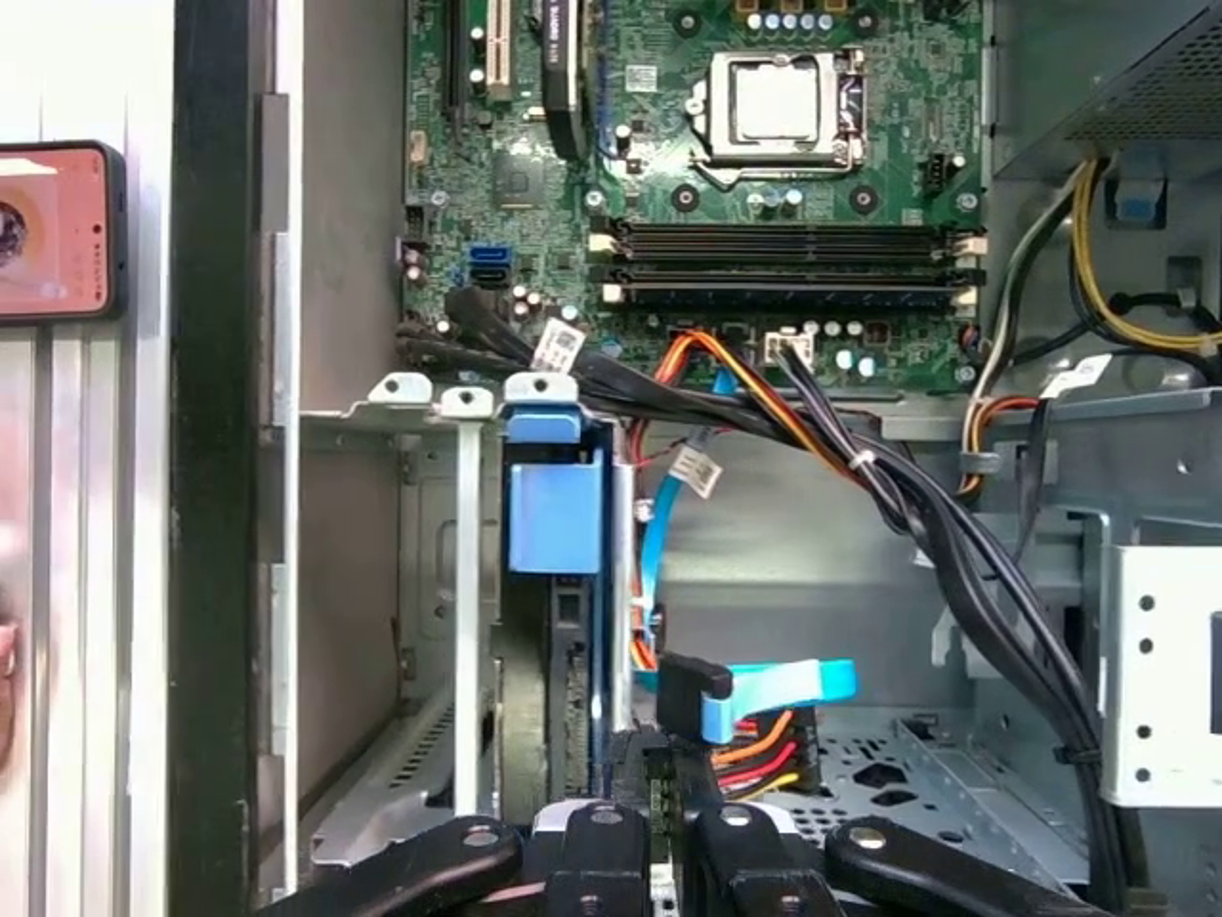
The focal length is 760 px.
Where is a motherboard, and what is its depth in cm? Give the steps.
Location: (749, 170)
Opposite edges: (407, 196), (982, 196)
Size in pixels = 982 − 407 = 575 px
Physical size ≈ 24.3 cm
Distance = focal length × physical size ÷ size in pixels = 760 × 24.3 ÷ 575 = 32.1 cm
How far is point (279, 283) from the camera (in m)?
0.171
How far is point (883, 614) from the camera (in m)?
0.335
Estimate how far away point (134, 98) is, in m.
0.341
